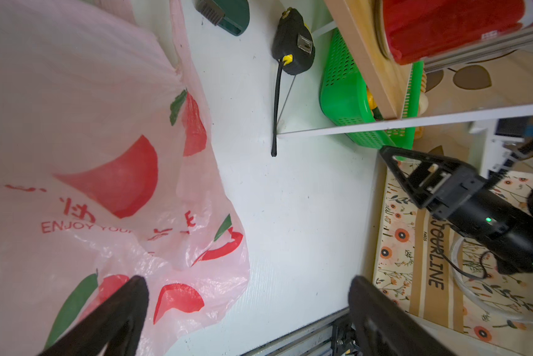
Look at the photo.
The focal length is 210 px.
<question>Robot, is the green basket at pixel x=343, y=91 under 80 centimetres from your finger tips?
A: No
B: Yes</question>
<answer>B</answer>
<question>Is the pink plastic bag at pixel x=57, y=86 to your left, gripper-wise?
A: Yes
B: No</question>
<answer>A</answer>
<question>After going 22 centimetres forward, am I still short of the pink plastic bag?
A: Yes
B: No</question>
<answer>B</answer>
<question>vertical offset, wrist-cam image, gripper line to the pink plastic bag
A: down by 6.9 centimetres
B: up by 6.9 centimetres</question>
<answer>B</answer>
